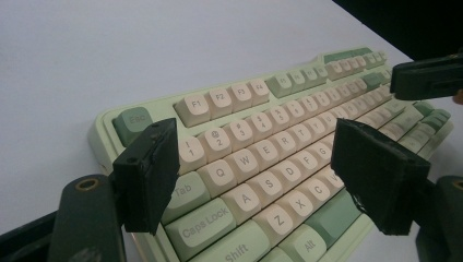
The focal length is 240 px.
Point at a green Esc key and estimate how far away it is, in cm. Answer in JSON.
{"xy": [132, 120], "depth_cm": 12.6}
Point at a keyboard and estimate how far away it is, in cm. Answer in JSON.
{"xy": [261, 207], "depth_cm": 13.2}
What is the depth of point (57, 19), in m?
0.22
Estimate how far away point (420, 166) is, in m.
0.07
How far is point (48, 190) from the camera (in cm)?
12.8
